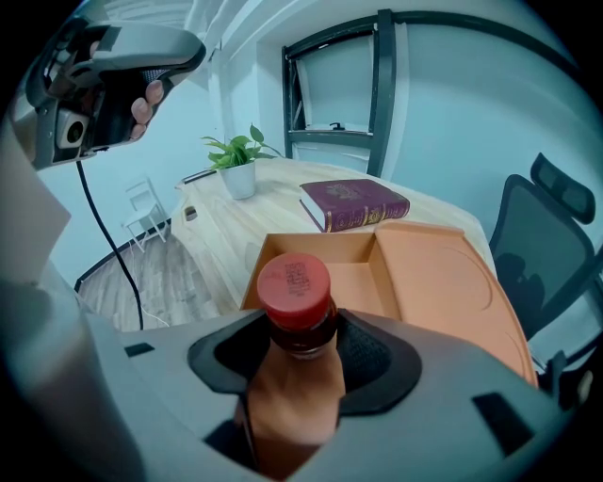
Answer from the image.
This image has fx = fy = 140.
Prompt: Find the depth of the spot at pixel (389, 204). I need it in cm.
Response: 26.7 cm

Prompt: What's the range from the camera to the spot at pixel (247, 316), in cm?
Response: 8.6 cm

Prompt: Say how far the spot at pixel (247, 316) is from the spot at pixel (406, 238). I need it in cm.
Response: 17.2 cm

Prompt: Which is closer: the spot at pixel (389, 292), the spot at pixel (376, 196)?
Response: the spot at pixel (389, 292)

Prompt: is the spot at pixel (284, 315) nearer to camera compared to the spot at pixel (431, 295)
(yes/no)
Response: yes

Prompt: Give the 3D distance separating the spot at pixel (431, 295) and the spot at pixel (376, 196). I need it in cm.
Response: 24.9 cm

